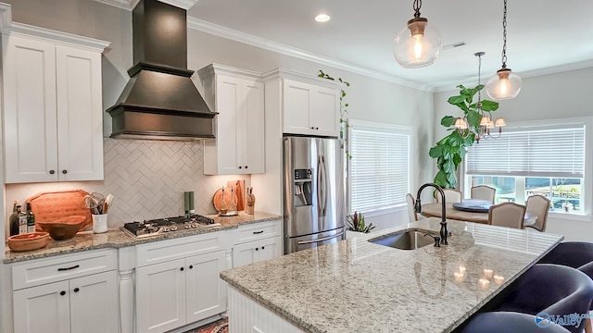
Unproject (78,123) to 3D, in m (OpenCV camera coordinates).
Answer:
(-1.71, -0.34, 2.52)

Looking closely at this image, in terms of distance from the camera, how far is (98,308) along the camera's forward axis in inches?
94.0

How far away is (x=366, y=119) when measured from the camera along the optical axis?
529cm

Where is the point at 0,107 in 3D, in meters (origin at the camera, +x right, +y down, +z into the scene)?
(-1.94, -0.39, 2.12)

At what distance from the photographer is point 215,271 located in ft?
9.64

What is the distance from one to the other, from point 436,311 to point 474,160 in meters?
5.70

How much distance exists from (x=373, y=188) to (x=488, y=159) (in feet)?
7.58

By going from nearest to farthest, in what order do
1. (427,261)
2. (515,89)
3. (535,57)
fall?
(427,261) < (515,89) < (535,57)

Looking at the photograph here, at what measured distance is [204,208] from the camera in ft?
11.5

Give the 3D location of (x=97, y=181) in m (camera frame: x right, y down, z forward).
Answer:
(-1.74, 0.13, 2.83)

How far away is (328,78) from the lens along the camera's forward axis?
4102mm

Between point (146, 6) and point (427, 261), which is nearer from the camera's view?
point (427, 261)

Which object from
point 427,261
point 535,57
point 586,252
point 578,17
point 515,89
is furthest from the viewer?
point 535,57

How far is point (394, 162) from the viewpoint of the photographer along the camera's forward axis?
5883 millimetres

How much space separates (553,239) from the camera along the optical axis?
91.7 inches

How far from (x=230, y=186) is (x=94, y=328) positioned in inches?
69.9

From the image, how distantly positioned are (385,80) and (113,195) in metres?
4.60

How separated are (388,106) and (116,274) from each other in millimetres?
4827

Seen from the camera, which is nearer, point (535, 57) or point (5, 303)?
point (5, 303)

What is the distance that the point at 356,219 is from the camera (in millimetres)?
4742

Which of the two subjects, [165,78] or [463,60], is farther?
[463,60]

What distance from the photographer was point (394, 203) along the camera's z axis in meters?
5.87

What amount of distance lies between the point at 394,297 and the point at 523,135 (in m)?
5.47
